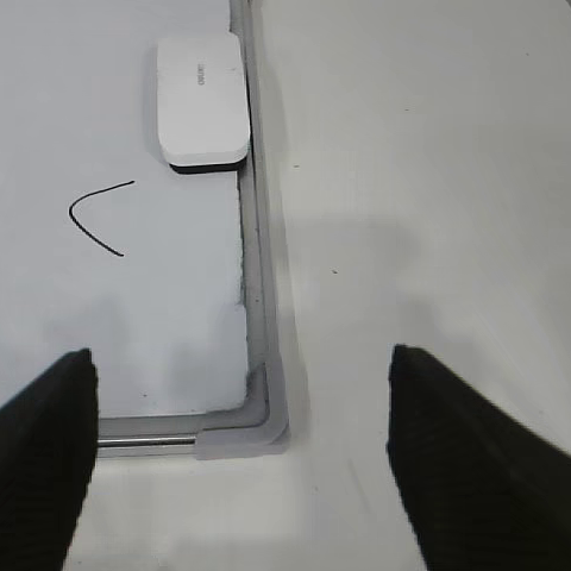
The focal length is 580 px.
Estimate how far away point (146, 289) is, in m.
0.35
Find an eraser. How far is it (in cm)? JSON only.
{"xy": [204, 99], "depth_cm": 39.9}
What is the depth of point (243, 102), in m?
0.40
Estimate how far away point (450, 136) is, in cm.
44.1
